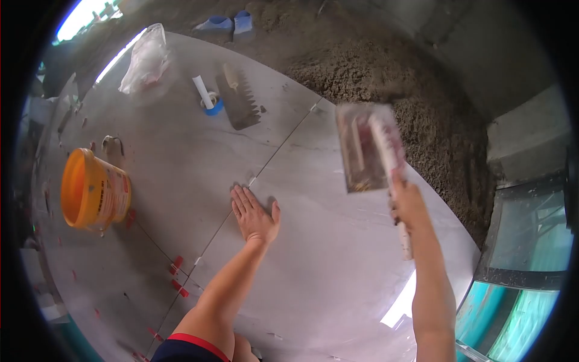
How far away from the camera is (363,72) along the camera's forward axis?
2.075ft

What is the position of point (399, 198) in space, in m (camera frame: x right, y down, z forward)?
(0.190, 0.022, 0.302)

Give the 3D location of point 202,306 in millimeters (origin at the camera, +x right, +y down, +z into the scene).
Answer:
(-147, 188, 218)

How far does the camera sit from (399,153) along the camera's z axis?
15.44 inches

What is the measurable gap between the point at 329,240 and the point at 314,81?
0.569 metres

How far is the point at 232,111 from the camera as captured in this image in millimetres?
552

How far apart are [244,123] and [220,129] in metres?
0.083

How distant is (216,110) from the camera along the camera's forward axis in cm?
54.4

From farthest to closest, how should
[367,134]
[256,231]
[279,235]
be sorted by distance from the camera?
[279,235]
[256,231]
[367,134]

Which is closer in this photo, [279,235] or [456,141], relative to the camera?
[279,235]

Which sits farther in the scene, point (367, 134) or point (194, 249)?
point (194, 249)

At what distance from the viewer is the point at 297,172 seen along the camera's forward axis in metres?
0.546

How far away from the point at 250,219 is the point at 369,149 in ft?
1.135

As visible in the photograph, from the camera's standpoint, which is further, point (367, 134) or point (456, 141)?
point (456, 141)

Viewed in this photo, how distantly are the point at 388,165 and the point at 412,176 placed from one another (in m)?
0.306

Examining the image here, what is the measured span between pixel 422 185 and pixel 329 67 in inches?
23.05

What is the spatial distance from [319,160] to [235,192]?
264mm

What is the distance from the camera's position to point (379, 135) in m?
0.379

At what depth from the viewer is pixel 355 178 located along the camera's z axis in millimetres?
396

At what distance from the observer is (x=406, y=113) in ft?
2.052

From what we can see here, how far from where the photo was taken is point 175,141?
20.62 inches

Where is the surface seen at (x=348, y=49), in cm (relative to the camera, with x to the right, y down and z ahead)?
(25.8, -67.5, 70.8)

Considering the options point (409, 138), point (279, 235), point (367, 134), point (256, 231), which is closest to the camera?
point (367, 134)
